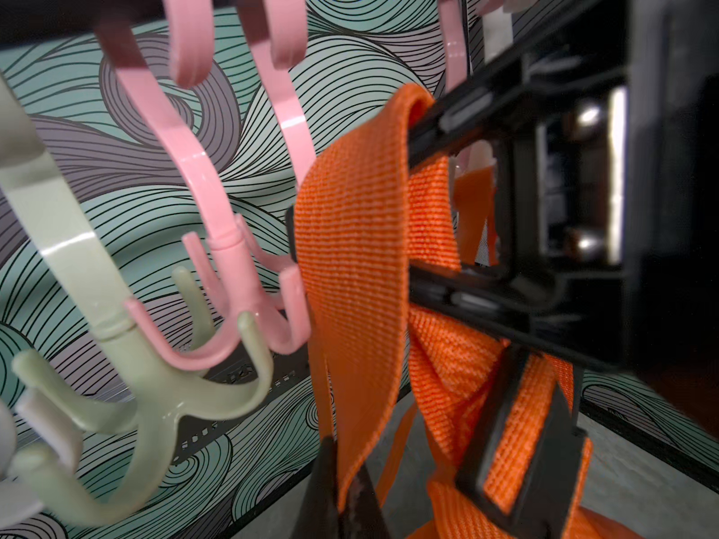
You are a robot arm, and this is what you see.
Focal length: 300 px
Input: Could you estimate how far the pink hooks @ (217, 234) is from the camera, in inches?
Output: 3.8 in
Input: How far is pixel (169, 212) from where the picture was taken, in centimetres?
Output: 43.3 cm
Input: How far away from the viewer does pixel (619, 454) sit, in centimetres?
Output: 58.0 cm
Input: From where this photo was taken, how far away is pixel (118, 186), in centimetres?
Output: 39.1 cm
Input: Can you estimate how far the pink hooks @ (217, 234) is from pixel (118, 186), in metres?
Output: 0.419 m
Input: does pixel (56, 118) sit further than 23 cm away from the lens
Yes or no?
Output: yes
